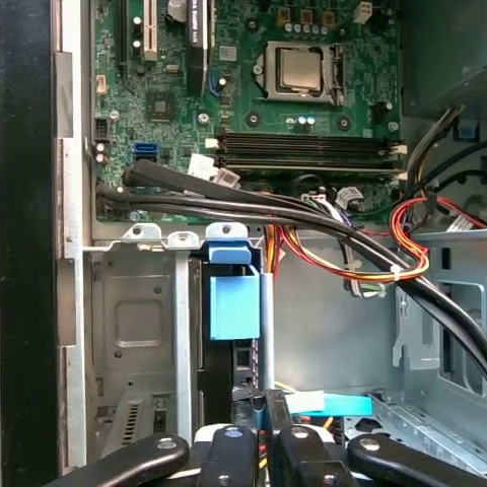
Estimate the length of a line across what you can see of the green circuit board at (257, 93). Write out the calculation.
Real size ≈ 24.2 cm
Edge pixels: (95, 93), (398, 93)
Apparent size = 398 - 95 = 303 px
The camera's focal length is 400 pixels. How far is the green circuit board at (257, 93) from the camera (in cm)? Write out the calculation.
Distance = focal length * real size / apparent size = 400 * 24.2 / 303 = 31.9 cm
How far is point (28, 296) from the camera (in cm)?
13.7
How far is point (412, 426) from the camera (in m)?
0.272
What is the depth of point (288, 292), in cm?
33.4
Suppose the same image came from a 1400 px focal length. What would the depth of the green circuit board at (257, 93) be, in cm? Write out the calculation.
Distance = focal length * real size / apparent size = 1400 * 24.2 / 303 = 111.8 cm
